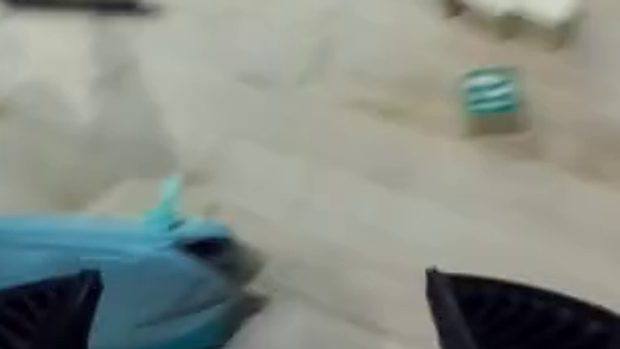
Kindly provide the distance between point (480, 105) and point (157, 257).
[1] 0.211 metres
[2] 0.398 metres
[1]
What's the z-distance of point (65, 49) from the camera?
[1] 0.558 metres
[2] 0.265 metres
[1]
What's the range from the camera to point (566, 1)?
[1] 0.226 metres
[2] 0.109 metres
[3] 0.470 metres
[3]
